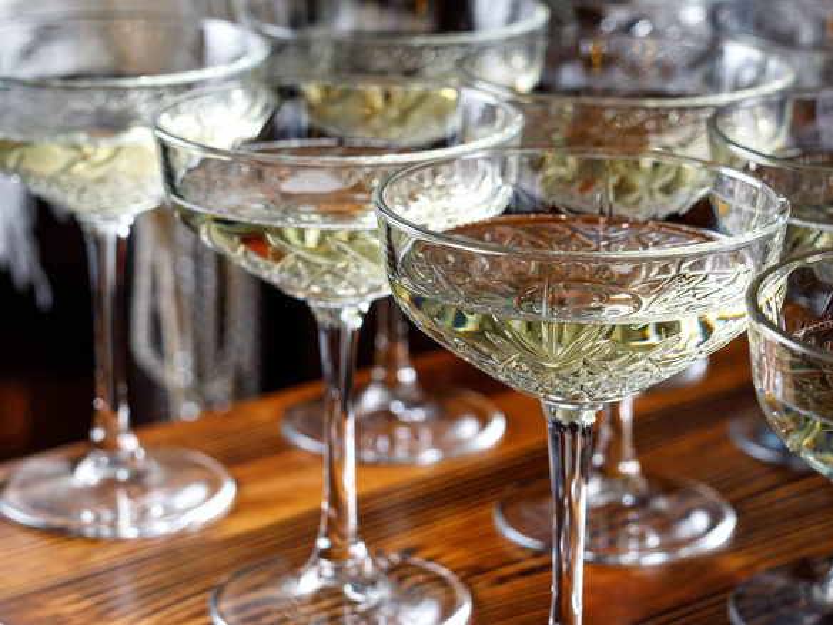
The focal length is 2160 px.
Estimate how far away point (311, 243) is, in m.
0.569
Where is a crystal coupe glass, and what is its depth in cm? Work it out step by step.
Position in the image: (626, 117)
Edges: (622, 36), (626, 562)
Size in pixels = sqrt((626 - 622)^2 + (562 - 36)^2) = 526 px
True size ≈ 16.8 cm
Depth = focal length * true size / size in pixels = 2160 * 16.8 / 526 = 69.0 cm
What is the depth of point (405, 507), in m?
0.659
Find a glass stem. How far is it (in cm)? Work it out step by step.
Position in the image: (338, 444)
Edges: (338, 307), (338, 575)
Size in pixels = 575 - 307 = 268 px
True size ≈ 7.7 cm
Depth = focal length * true size / size in pixels = 2160 * 7.7 / 268 = 62.1 cm
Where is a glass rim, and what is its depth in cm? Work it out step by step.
Position in the image: (586, 257)
Edges: (372, 200), (786, 211)
Size in pixels = sqrt((786 - 372)^2 + (211 - 200)^2) = 414 px
True size ≈ 9.9 cm
Depth = focal length * true size / size in pixels = 2160 * 9.9 / 414 = 51.7 cm
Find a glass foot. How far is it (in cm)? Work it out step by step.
Position in the image: (626, 521)
Edges: (495, 518), (735, 524)
Size in pixels = sqrt((735 - 495)^2 + (524 - 518)^2) = 240 px
True size ≈ 7.4 cm
Depth = focal length * true size / size in pixels = 2160 * 7.4 / 240 = 66.6 cm
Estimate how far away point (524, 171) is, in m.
0.571
